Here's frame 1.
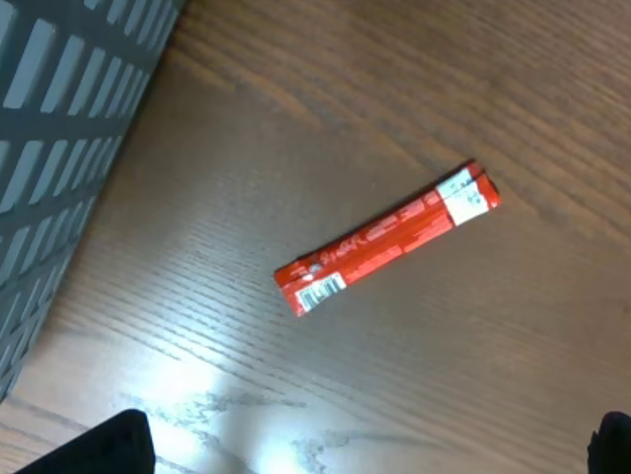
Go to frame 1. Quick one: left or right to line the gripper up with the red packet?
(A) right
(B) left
A

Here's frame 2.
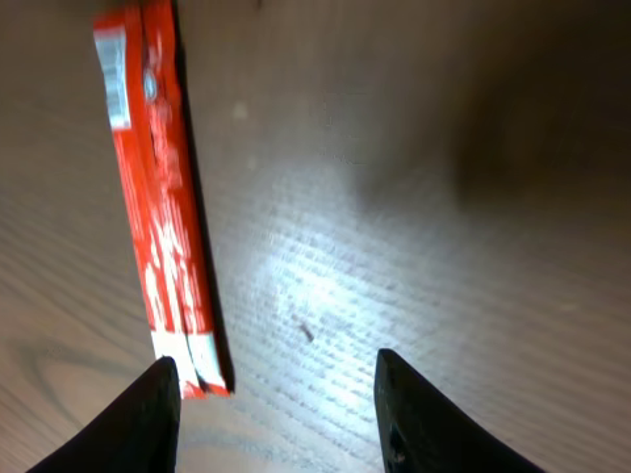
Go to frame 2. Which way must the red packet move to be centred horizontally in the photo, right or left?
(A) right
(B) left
A

